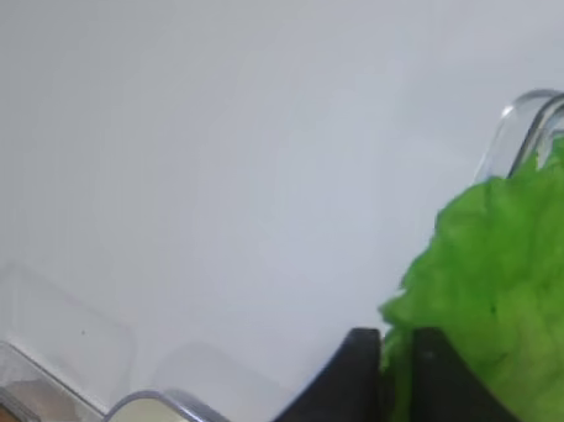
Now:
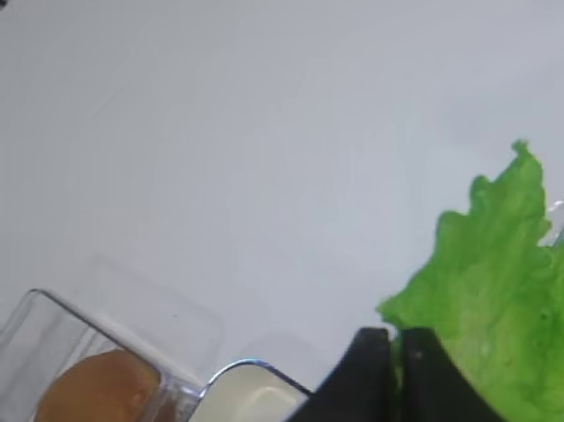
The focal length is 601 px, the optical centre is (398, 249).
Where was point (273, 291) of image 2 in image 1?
[188, 288]
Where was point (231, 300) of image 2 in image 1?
[143, 305]
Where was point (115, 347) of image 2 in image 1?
[29, 377]
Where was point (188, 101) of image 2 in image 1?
[83, 58]
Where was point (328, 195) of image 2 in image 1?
[244, 149]
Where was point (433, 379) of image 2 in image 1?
on the gripper
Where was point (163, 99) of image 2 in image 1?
[58, 60]
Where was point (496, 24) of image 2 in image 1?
out of view
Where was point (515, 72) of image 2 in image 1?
out of view
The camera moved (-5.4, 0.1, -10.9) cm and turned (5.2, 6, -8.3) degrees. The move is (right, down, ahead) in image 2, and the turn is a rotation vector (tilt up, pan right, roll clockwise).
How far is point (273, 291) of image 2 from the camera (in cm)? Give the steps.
In image 1: (188, 288)
Lens distortion: small
Corrected for the turn = (188, 288) rotated by (-5.2, -6, 8.3) degrees = (105, 309)
Parallax in x = 105 − 273 = -168 px
Pixels from centre = 105 − 398 = -293 px
Depth = (focal length × move right − pixels from centre × move ahead) ÷ parallax = (601 × (-5.4) − (-293) × (-10.9)) ÷ (-168) = (-3245.4 − 3193.7) ÷ (-168) = -6439.1 ÷ (-168) = 38.3 cm
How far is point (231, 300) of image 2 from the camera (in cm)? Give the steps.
In image 1: (143, 305)
Lens distortion: small
Corrected for the turn = (143, 305) rotated by (-5.2, -6, 8.3) degrees = (52, 320)
Parallax in x = 52 − 231 = -179 px
Pixels from centre = 52 − 398 = -346 px
Depth = (focal length × move right − pixels from centre × move ahead) ÷ parallax = (601 × (-5.4) − (-346) × (-10.9)) ÷ (-179) = (-3245.4 − 3771.4) ÷ (-179) = -7016.8 ÷ (-179) = 39.2 cm
